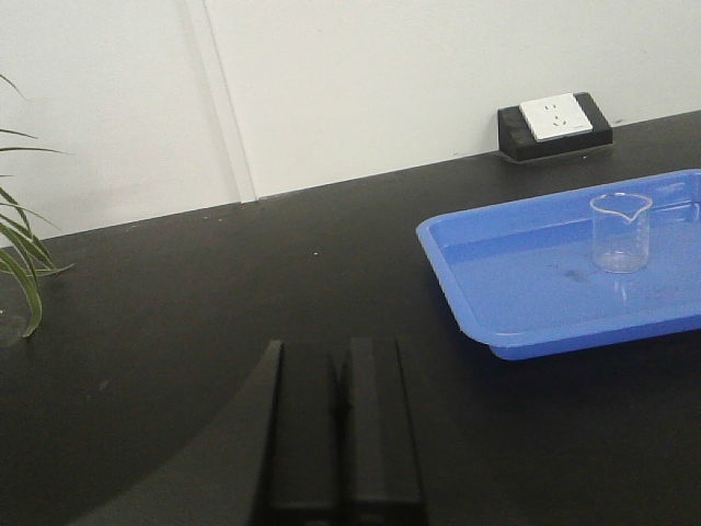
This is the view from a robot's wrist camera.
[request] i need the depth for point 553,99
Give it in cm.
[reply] 85.9 cm
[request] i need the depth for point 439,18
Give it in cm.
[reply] 83.0 cm
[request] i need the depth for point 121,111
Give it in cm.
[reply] 85.5 cm
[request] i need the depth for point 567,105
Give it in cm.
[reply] 84.8 cm
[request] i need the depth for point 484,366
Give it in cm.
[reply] 39.5 cm
